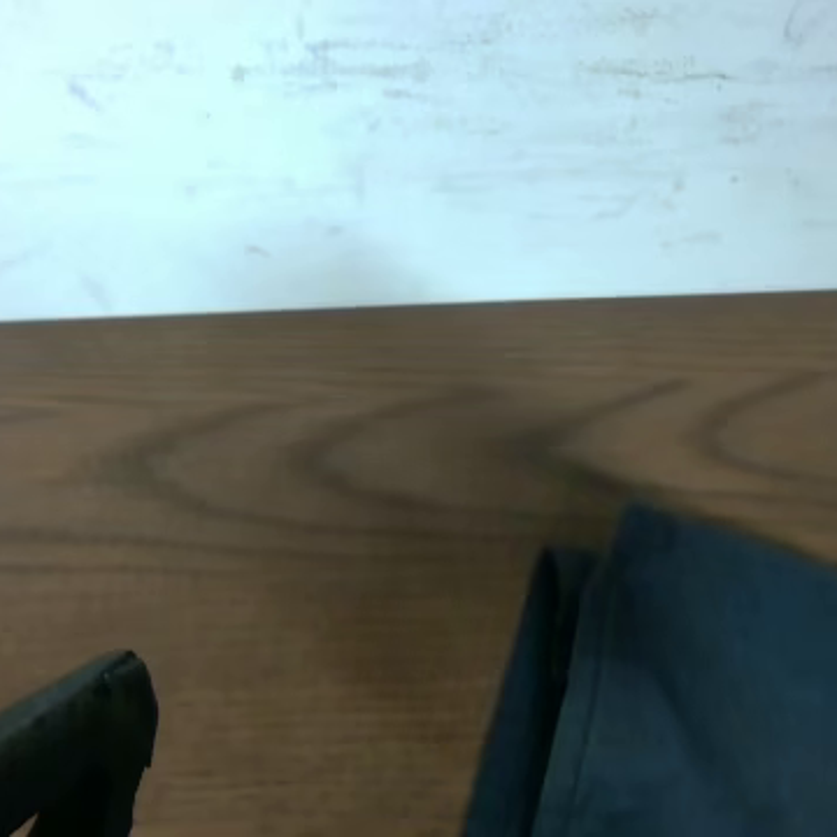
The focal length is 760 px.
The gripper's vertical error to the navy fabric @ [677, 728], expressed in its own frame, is 18cm down.
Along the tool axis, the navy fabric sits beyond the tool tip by 15cm.
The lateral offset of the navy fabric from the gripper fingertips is 7cm to the right.
